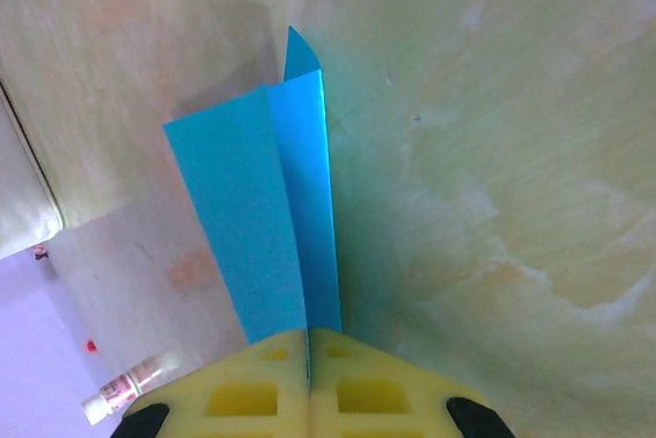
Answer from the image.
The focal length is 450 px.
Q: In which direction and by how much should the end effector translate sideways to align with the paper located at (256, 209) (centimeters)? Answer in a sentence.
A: The lateral shift required before the jaws line up with the paper located at (256, 209) is 1.3 cm to the left.
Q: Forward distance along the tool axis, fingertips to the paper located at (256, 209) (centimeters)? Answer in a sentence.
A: The along-axis distance from the fingertips to the paper located at (256, 209) works out to 3.5 cm.
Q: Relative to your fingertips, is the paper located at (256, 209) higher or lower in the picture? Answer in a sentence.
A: In the picture, the paper located at (256, 209) appears higher than the fingertips.
